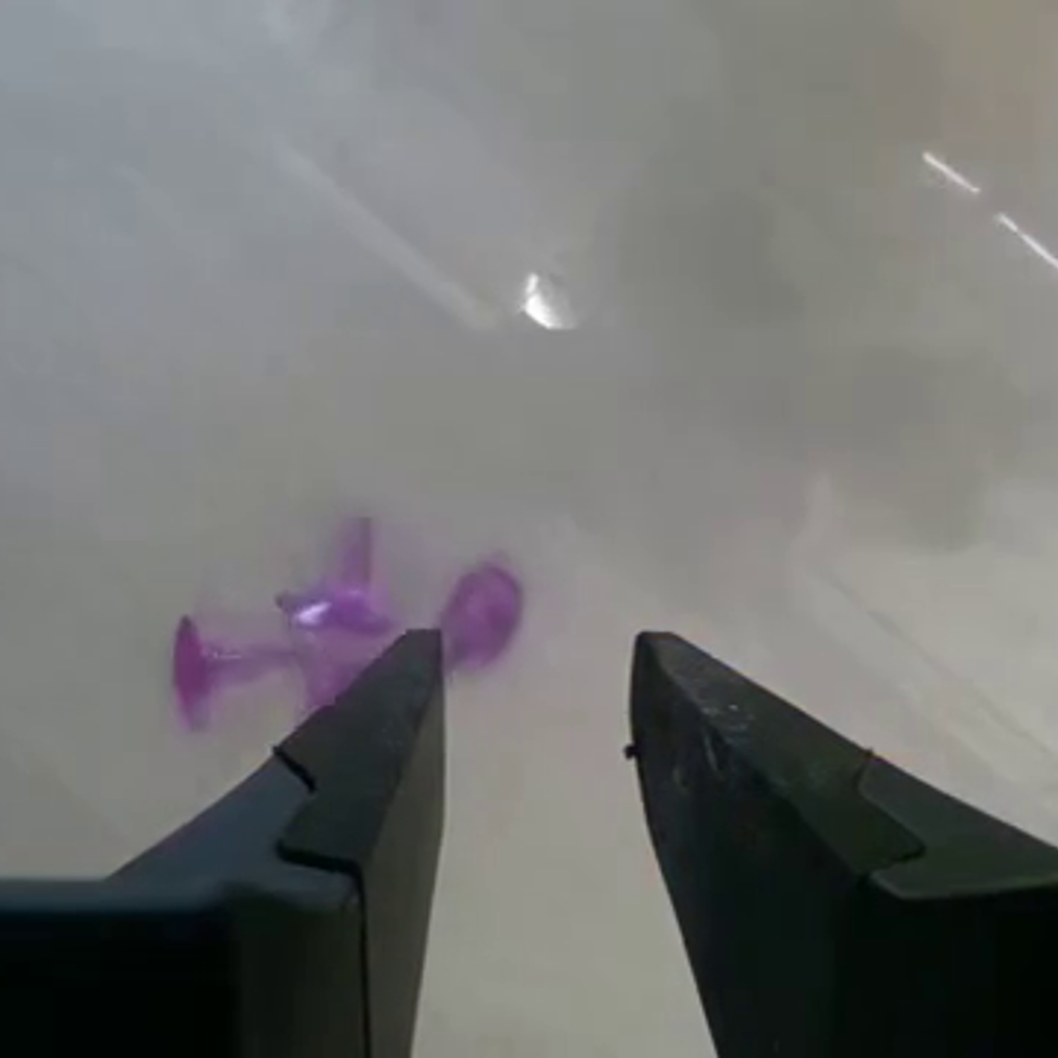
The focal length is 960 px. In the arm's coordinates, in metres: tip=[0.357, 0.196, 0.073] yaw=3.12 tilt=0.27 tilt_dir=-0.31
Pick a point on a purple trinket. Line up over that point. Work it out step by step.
Purple trinket: at (333, 639)
Going straight down, the gripper lands at: (630, 518)
Error right in the picture ≈ -0.058 m
Error up in the picture ≈ -0.028 m
Picture right, in the arm's axes = (cos(yaw), sin(yaw)) = (cos(3.12), sin(3.12)) = (-1.000, 0.022)
Picture up, in the arm's axes = (-sin(yaw), cos(yaw)) = (-0.022, -1.000)
Move = error right · picture right + error up · picture up = -0.058 · (-1.000, 0.022) + (-0.028) · (-0.022, -1.000) = (0.059, 0.027) m
New position = tip + move = (0.357, 0.196) + (0.059, 0.027) = (0.416, 0.223) m
Distance to move = √(0.059² + 0.027²) = 0.065 m
Lined up already (within 0.02 m)? 0.065 ≥ 0.02, so no
